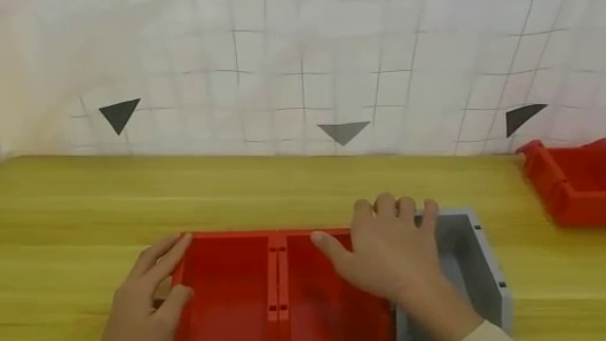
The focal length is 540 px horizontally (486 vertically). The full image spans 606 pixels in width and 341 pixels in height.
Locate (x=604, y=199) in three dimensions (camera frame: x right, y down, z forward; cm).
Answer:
(36.8, 3.8, 67.5)

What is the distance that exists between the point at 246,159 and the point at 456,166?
1.045ft

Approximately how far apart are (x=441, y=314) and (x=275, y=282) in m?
0.17

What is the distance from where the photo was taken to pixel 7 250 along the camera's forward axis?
2.255 ft

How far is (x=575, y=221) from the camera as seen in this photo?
0.70 metres

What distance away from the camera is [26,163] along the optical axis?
806mm

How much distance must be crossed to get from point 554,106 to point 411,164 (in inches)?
8.77

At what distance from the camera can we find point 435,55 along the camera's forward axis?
710mm

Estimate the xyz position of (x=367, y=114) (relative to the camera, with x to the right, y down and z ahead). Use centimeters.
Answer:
(9.2, -8.9, 78.0)

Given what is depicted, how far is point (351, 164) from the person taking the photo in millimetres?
828

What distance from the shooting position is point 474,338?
449 millimetres

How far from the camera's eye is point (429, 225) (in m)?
0.57

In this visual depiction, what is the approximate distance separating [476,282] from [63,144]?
606mm

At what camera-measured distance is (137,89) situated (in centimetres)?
74.8

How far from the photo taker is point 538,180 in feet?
2.46

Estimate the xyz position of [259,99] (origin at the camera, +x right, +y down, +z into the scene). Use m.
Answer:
(-0.062, -0.111, 0.762)
